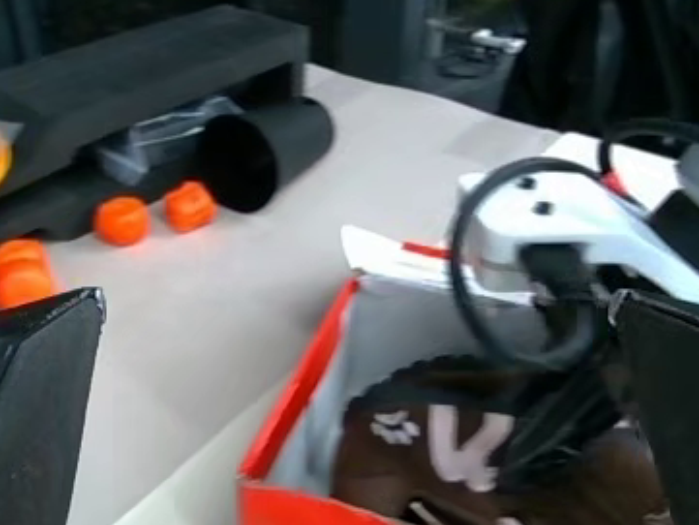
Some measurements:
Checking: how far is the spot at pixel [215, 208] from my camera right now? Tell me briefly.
Estimated at 602 millimeters.
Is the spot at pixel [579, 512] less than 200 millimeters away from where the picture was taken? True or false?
False
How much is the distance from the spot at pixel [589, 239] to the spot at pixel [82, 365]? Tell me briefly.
My estimate is 197 millimeters.
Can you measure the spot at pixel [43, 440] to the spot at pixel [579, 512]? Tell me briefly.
The distance is about 246 millimeters.
